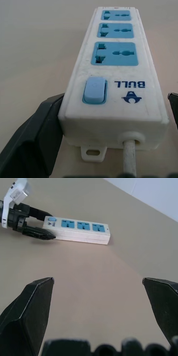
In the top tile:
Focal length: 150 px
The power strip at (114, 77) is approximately 2.2 inches in width.
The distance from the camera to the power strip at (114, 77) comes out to 3.5 inches.
